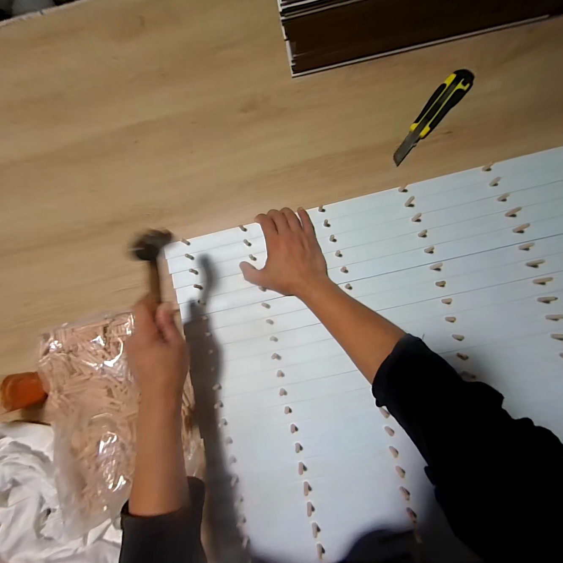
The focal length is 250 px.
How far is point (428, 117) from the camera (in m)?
0.44
